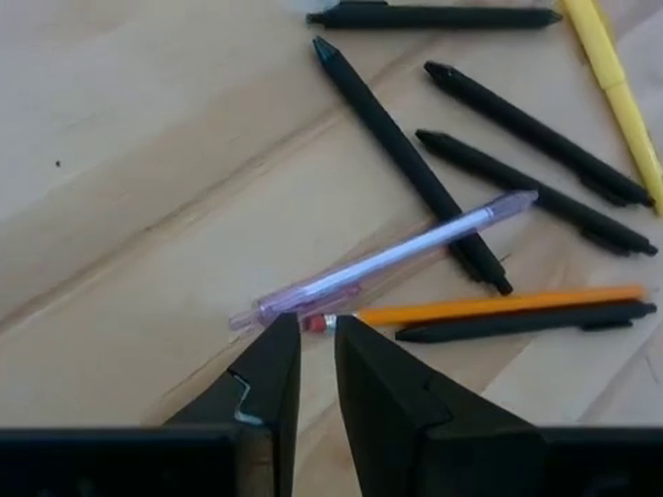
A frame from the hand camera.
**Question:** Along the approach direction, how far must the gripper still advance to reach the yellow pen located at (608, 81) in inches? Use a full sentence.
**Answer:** Along where the gripper points, the separation between its tips and the yellow pen located at (608, 81) is 7.8 inches.

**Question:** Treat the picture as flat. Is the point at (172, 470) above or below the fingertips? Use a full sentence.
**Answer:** In the picture, the point at (172, 470) is below the fingertips.

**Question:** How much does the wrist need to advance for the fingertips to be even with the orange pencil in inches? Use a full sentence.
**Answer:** Measured along the approach axis, the fingertips are short of the orange pencil by 3.7 inches.

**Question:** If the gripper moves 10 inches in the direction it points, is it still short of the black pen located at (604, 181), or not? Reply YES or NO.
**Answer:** NO

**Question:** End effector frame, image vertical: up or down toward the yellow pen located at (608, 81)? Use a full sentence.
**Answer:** To point right at the yellow pen located at (608, 81), the image-frame shift for the gripper is up.

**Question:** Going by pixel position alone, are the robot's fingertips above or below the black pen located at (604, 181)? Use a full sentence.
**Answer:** In the picture, the robot's fingertips are below the black pen located at (604, 181).

